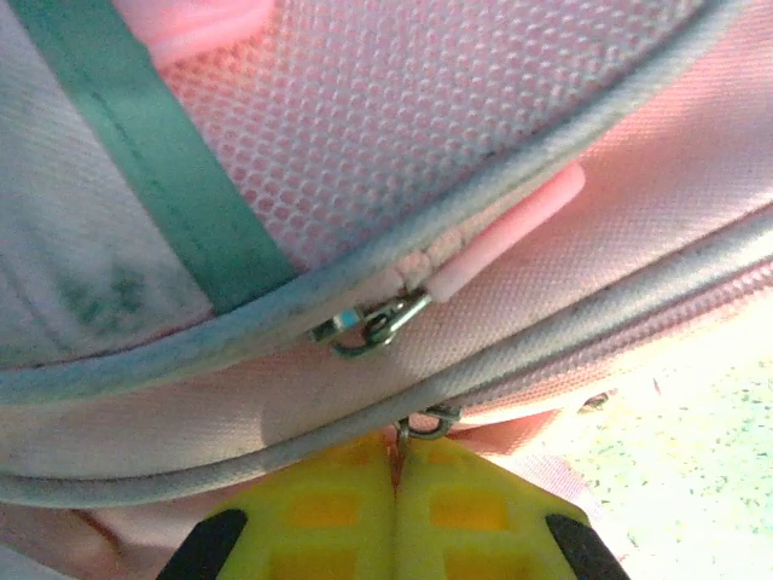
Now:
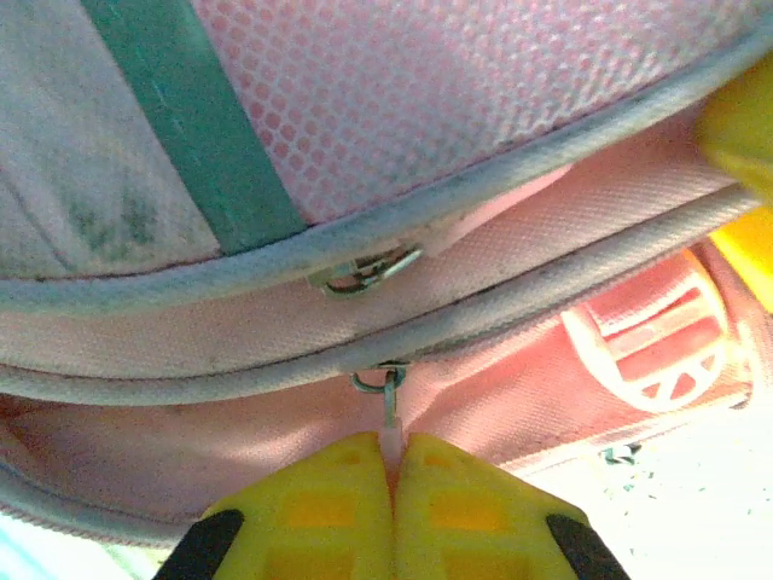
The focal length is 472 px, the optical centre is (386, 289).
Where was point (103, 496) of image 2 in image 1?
out of view
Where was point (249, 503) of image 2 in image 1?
on the gripper
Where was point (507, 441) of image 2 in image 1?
hidden
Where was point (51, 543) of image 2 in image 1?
out of view
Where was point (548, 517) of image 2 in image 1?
on the gripper
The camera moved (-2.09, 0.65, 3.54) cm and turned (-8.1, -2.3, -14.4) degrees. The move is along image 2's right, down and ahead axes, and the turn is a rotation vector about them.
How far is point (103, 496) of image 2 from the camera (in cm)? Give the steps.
In image 1: out of view, so can't triangulate
Depth: about 9.7 cm
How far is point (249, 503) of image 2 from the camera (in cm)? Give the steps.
In image 1: it moves with the camera, so can't triangulate
Depth: about 6.5 cm
